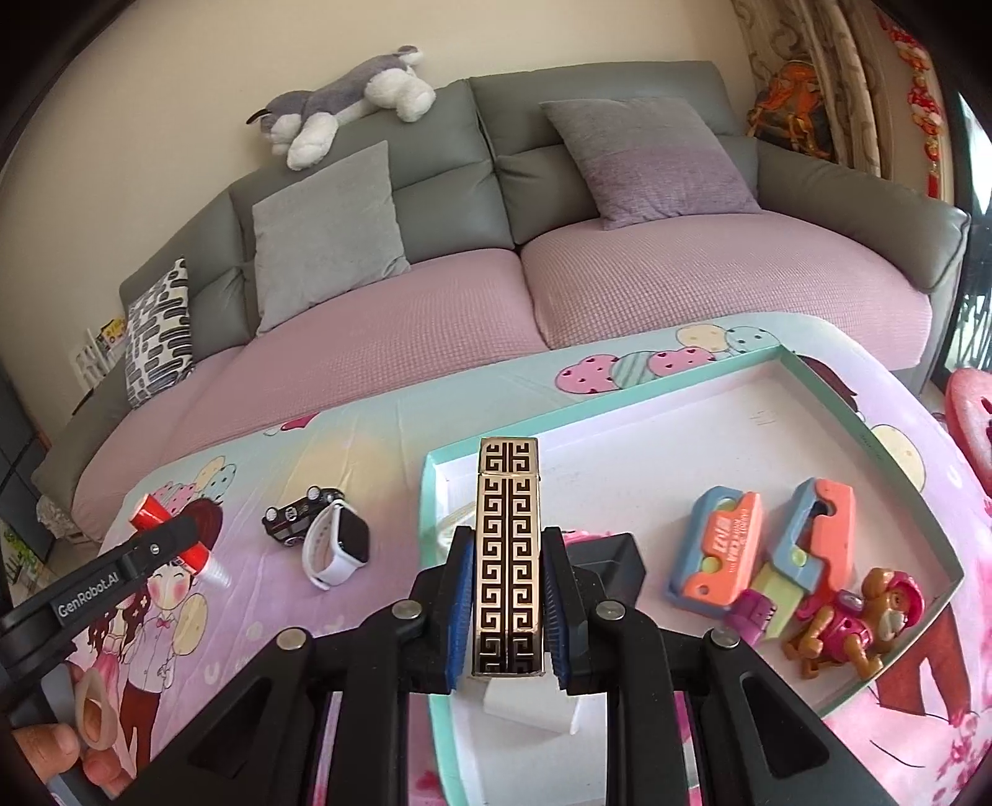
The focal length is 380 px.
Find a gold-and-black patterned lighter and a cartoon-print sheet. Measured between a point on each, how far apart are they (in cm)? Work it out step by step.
Gold-and-black patterned lighter: pixel (509, 552), depth ≈ 10.6 cm
Cartoon-print sheet: pixel (385, 434), depth ≈ 34.0 cm
Difference in the image plane ≈ 11.6 cm
Depth difference = 34.0 - 10.6 = 23.4 cm
Total distance = √(difference in the image plane² + depth difference²) = √(11.6² + 23.4²) = 26.1 cm
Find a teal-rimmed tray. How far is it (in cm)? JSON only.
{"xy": [820, 389], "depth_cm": 20.7}
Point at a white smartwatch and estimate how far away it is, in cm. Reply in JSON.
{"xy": [338, 552], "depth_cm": 22.7}
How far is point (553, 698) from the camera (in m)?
0.14
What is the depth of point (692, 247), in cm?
50.0
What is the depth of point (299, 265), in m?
0.71
